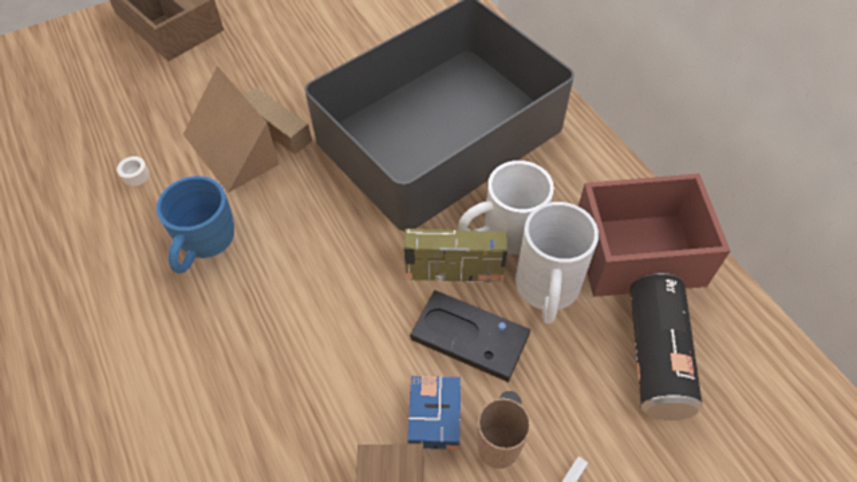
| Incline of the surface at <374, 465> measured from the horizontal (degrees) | 0 |
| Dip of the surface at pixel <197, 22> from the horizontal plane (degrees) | 90 |
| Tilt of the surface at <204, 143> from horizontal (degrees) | 46 |
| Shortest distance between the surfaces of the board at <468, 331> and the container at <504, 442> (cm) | 4.4 |
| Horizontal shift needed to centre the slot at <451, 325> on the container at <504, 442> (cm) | 12.5 |
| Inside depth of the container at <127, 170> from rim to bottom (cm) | 1.2 |
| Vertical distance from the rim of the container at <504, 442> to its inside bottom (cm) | 6.2 |
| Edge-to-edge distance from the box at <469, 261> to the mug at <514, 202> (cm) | 1.1 |
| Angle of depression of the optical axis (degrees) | 56 |
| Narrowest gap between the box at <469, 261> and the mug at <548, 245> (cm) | 1.4 |
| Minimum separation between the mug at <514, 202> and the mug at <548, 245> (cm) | 0.8 |
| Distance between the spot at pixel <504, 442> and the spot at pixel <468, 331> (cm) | 11.5 |
